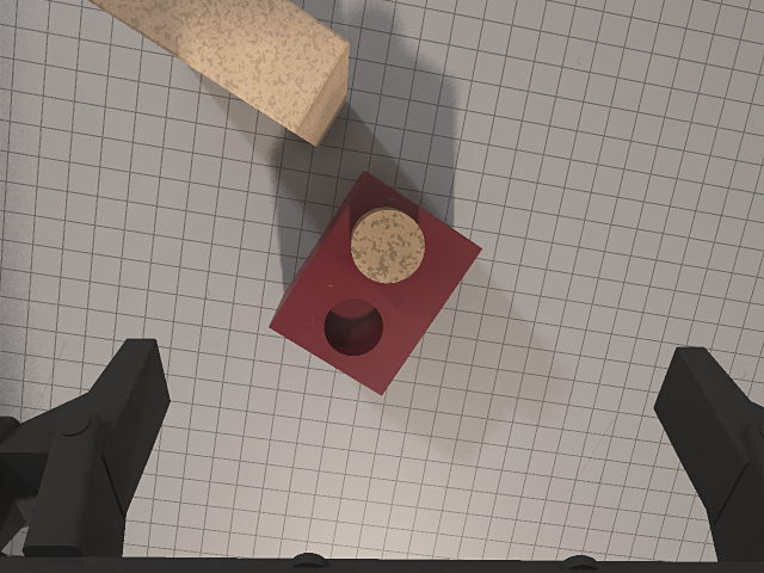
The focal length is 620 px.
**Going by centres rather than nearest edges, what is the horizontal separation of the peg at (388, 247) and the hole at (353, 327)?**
roughly 4.1 centimetres

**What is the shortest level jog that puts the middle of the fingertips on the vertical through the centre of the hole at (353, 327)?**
roughly 3.0 centimetres

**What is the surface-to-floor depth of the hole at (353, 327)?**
roughly 1.4 centimetres

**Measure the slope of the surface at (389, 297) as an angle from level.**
roughly 0 degrees

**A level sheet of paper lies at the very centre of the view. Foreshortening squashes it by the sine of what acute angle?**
roughly 78 degrees

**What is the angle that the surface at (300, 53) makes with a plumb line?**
roughly 90 degrees

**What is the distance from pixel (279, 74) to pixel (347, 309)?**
roughly 13.8 centimetres

